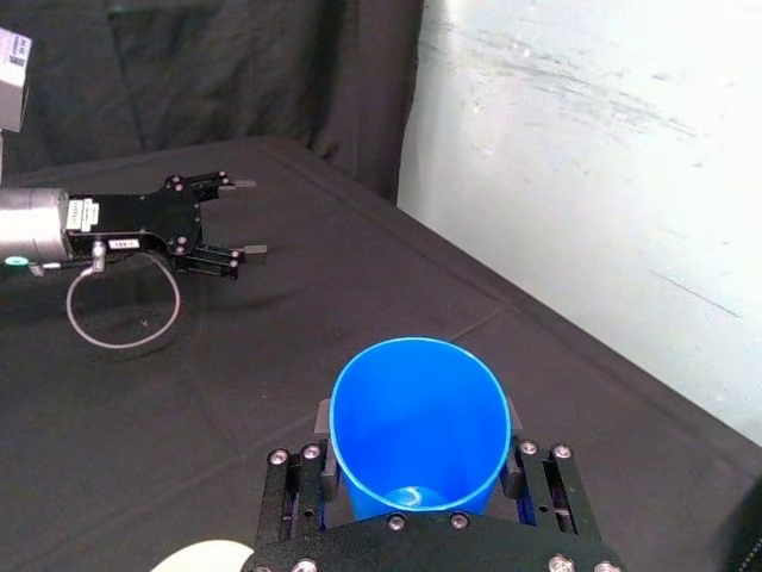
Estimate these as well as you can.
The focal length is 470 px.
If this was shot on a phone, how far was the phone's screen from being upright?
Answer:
~37 degrees
